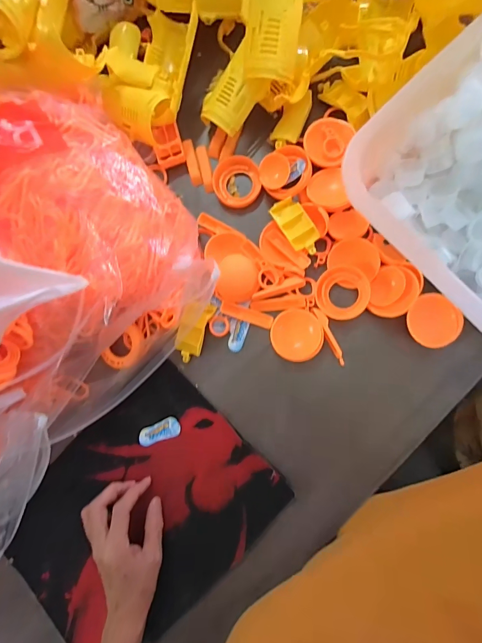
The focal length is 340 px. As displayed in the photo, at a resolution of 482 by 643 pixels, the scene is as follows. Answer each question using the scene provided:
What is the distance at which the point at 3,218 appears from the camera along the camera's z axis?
0.322m

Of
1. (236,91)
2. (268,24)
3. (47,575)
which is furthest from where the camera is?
(47,575)

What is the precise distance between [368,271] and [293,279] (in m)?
0.080

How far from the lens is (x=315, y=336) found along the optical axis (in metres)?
0.367

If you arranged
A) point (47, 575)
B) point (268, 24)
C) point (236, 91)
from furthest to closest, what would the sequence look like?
point (47, 575) → point (236, 91) → point (268, 24)

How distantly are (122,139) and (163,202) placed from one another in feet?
0.280

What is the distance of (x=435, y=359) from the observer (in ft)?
1.167

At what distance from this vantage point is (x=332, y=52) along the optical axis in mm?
355

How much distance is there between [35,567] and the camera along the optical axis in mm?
412

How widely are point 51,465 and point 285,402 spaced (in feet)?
0.973

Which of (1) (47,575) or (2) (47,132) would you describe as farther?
(1) (47,575)

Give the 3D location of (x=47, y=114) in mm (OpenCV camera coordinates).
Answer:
(-199, -212, 345)

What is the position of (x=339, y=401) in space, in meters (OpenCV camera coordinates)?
(0.110, 0.089, 0.376)

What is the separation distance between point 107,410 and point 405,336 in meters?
0.347

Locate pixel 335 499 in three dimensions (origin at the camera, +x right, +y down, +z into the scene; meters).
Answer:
(0.103, 0.194, 0.366)

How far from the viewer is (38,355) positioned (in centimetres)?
38.3

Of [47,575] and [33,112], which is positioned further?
[47,575]

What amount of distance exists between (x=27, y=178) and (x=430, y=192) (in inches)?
15.37

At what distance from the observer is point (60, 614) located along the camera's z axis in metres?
0.402

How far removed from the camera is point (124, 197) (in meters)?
0.345

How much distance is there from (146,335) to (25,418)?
0.481ft

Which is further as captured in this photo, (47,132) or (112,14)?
(112,14)

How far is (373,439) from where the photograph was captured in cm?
36.7
